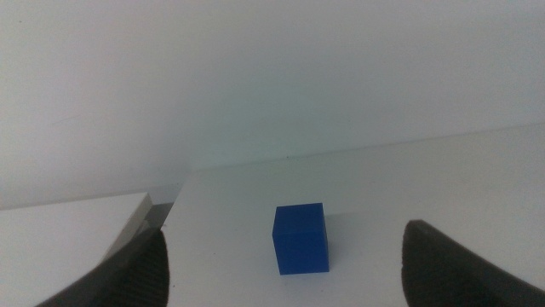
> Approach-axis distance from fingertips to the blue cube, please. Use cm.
22 cm
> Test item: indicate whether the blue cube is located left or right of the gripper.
right
